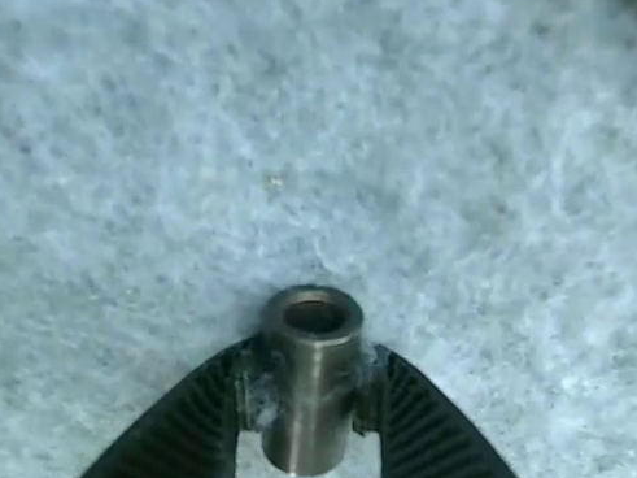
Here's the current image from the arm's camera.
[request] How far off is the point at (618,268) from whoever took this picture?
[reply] From where the picture was taken, the point at (618,268) is about 0.101 m away.
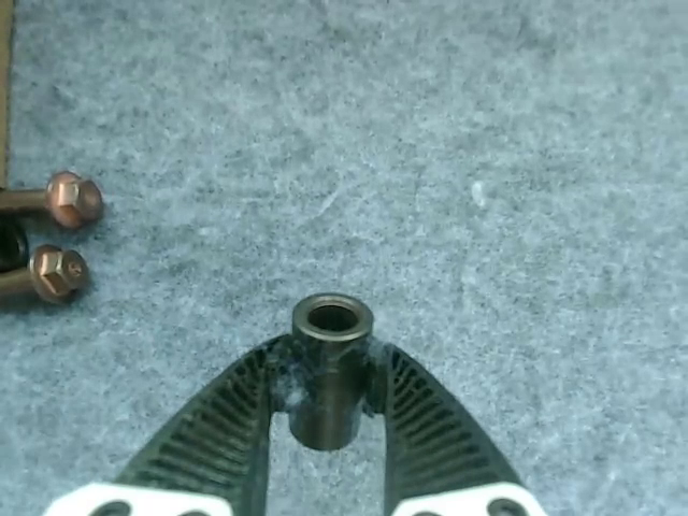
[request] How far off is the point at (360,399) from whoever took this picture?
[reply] From where the picture was taken, the point at (360,399) is about 0.108 m away.
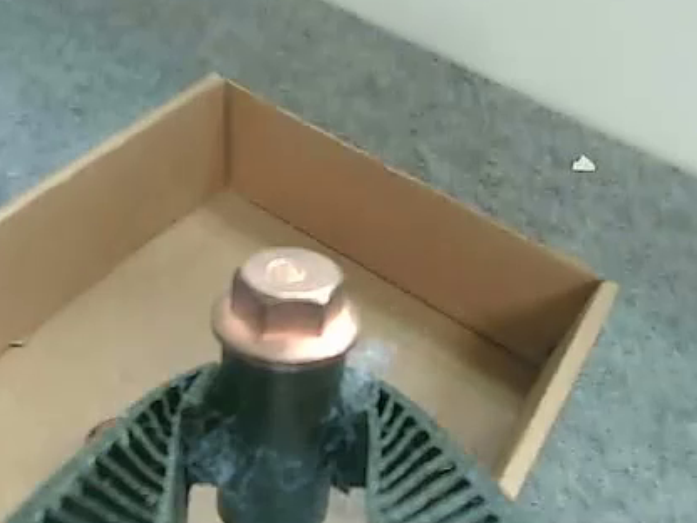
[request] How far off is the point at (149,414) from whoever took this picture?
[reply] From where the picture was taken, the point at (149,414) is about 0.104 m away.
